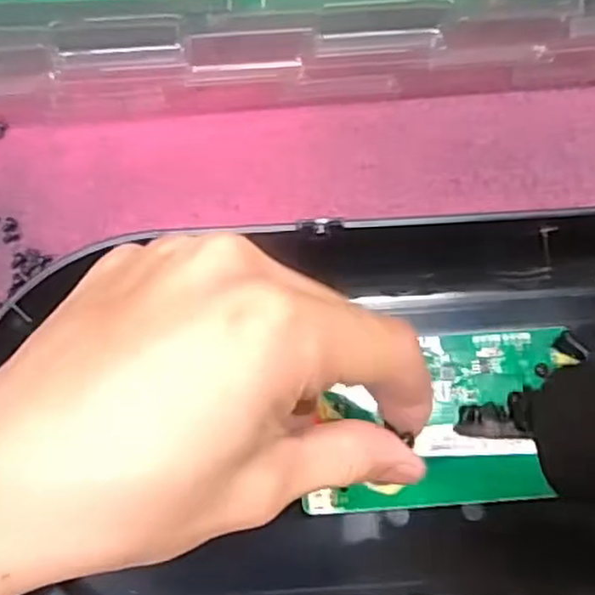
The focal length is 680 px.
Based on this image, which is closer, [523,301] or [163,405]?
[163,405]

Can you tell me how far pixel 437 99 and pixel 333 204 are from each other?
0.226 feet

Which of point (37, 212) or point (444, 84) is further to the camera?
point (444, 84)

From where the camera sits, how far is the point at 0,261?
0.262 m

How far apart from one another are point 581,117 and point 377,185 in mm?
96

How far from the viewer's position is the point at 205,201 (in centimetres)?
28.0

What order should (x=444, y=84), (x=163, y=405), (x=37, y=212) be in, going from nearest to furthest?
1. (x=163, y=405)
2. (x=37, y=212)
3. (x=444, y=84)

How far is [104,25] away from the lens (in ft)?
0.854

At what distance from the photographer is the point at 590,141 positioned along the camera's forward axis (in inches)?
12.05

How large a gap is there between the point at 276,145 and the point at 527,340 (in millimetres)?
125

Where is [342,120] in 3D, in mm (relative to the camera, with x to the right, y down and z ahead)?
(18, -76, 293)

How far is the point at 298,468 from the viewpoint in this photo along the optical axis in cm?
17.7

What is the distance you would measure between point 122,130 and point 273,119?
64 millimetres

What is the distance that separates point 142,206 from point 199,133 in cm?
4.0

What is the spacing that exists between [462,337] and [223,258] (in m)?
0.138

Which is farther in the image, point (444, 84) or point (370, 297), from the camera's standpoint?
point (444, 84)

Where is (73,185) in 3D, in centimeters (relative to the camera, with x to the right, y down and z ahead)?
(-9.4, -4.7, 27.4)

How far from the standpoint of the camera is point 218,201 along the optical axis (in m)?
0.280

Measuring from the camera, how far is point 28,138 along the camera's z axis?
276mm

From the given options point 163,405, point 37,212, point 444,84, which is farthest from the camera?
point 444,84

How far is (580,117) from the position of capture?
1.012 feet

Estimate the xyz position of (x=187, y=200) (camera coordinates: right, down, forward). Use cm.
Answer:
(-4.6, -4.1, 27.9)

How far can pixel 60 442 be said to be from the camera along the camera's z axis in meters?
0.148
